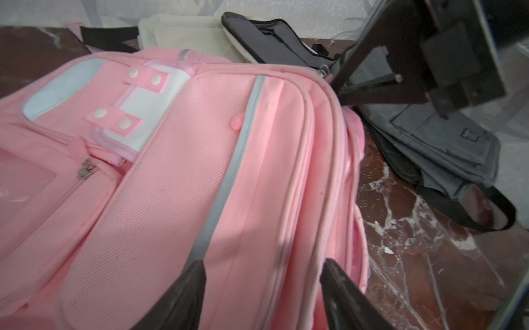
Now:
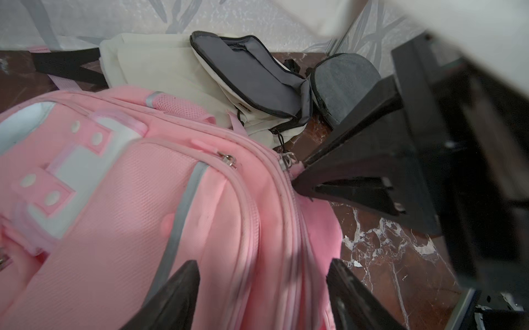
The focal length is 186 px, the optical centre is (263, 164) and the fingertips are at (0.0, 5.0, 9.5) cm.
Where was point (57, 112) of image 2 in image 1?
[109, 66]
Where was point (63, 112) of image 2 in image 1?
[114, 66]
